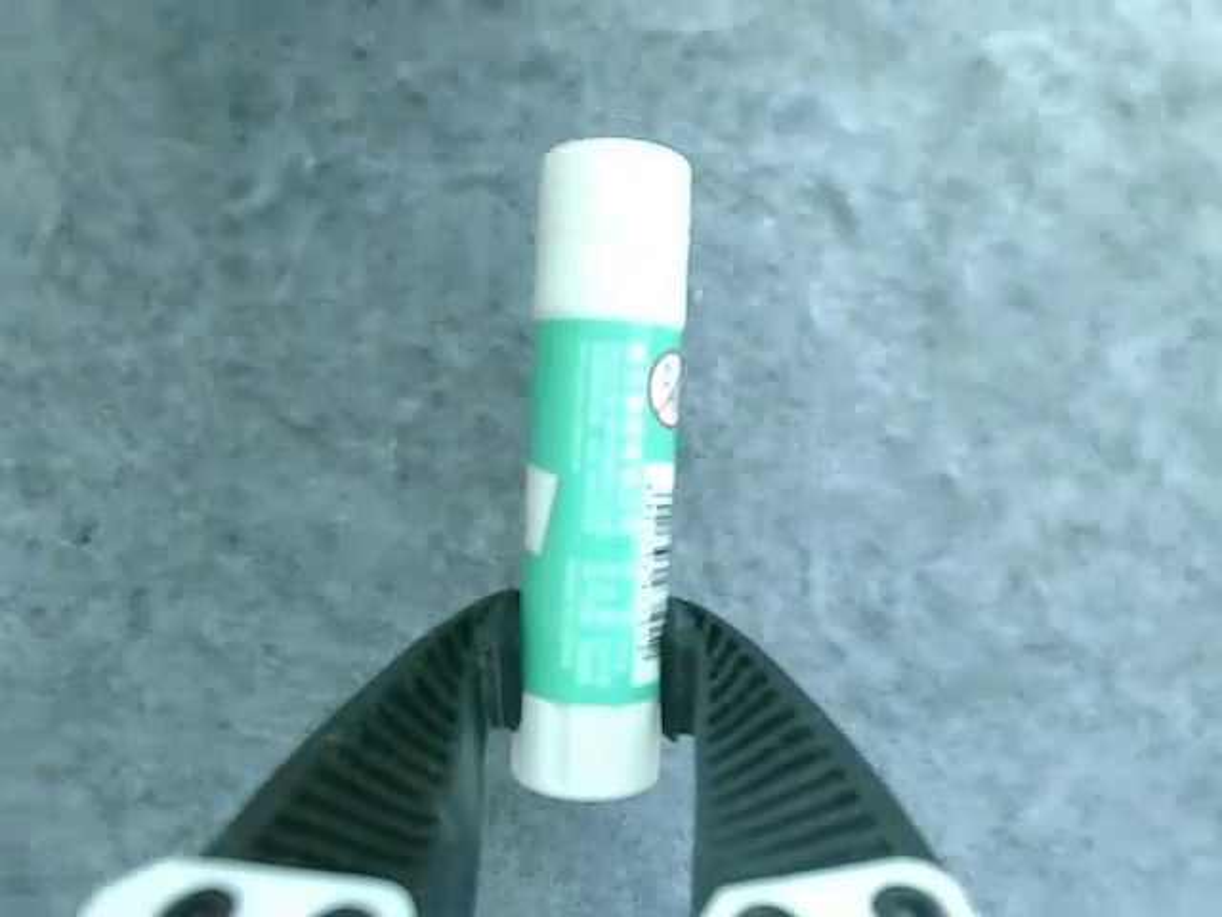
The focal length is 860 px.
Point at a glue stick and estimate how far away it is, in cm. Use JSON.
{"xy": [613, 195], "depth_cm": 11.4}
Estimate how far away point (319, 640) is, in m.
0.166
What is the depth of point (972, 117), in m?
0.156
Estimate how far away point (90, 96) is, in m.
0.162
